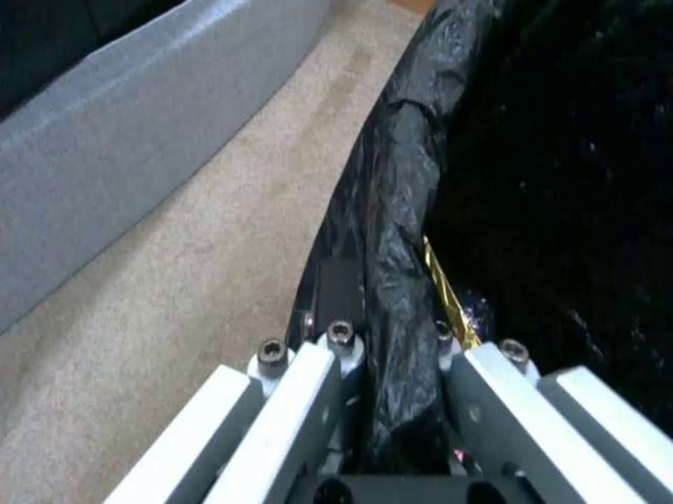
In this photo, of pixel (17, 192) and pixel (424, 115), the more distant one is pixel (17, 192).
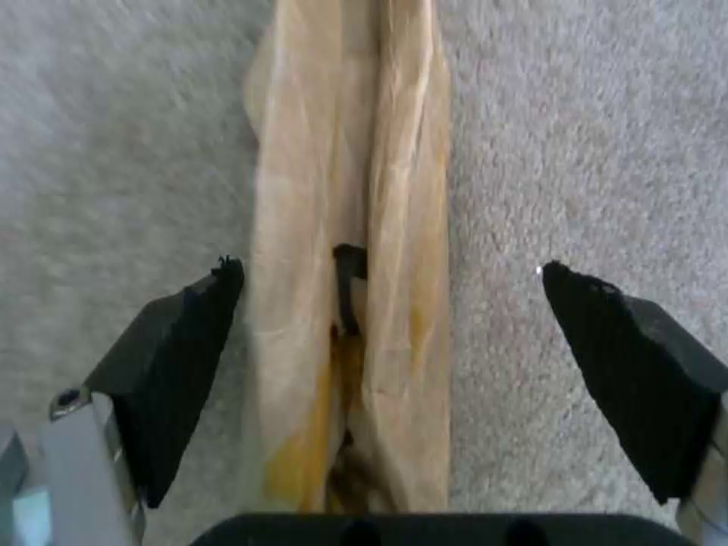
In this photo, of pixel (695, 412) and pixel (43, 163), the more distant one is pixel (43, 163).
